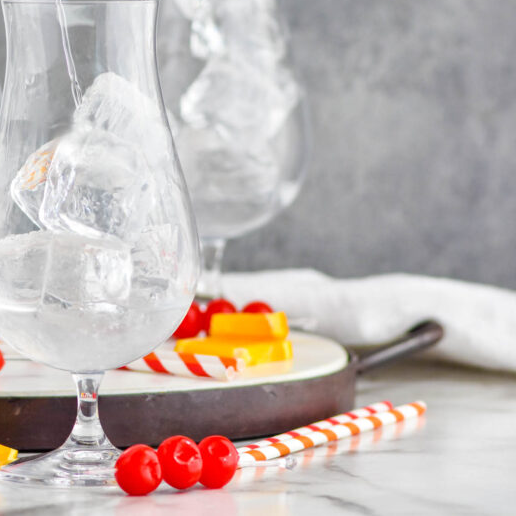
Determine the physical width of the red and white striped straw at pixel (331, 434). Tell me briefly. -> About 0.006 m.
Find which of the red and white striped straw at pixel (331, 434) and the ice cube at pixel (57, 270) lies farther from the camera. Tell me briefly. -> It would be the red and white striped straw.
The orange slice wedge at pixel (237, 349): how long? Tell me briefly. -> 0.056 m or so.
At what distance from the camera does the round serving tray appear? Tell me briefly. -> Close to 0.922 m.
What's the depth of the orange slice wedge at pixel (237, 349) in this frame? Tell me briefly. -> Approximately 0.993 m.
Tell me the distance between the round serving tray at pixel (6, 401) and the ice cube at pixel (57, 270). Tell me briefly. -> approx 0.115 m
